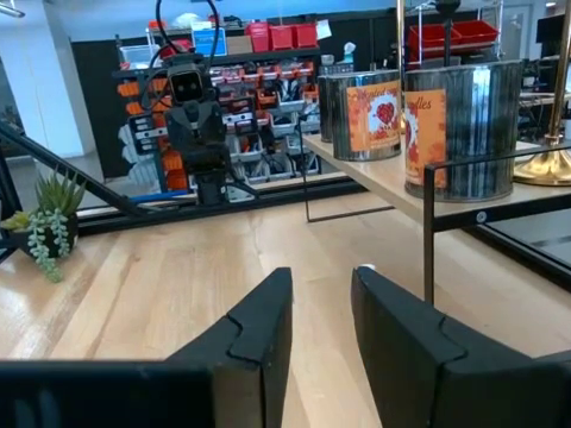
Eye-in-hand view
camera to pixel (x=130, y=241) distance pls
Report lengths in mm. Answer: 672 mm.
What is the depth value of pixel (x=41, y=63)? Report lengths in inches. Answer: 157.4 in.
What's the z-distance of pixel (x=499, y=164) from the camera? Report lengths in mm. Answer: 258 mm.
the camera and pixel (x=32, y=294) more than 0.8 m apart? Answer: No.
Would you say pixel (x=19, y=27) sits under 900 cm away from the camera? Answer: Yes.
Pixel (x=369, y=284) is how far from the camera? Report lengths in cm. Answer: 9.2 cm.
